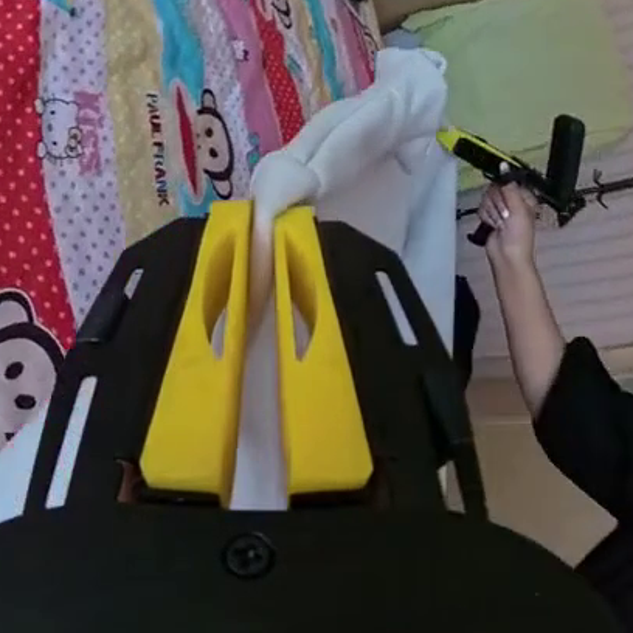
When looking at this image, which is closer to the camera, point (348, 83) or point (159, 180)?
point (159, 180)

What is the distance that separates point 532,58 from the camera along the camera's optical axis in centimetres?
181.8

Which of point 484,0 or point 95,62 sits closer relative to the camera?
point 95,62

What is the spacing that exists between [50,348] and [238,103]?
0.525 meters

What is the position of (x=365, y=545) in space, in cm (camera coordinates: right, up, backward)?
(0.7, -3.1, -5.7)

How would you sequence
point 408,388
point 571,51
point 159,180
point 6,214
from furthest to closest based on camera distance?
point 571,51 > point 159,180 > point 6,214 > point 408,388

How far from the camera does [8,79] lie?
13.08 inches

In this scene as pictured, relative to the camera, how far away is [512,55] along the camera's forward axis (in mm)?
1837

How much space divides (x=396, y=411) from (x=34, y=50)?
1.712 feet

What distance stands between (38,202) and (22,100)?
4.56 inches

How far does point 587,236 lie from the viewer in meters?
2.234

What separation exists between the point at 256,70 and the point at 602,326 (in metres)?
2.506

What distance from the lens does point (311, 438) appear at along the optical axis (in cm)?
7.3

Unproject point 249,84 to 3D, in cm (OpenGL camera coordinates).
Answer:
(-12.2, 42.7, -72.0)

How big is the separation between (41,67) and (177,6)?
0.987 ft

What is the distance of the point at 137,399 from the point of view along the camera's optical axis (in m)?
0.073

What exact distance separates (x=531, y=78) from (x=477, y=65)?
0.293m

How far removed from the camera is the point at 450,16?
6.098ft

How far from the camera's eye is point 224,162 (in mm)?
656

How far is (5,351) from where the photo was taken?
1.188 feet

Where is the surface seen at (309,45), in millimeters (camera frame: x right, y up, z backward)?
(-6, 663, -936)

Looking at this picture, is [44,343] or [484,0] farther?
[484,0]

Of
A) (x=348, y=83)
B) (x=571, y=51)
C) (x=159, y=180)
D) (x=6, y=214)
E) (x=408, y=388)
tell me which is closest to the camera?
(x=408, y=388)
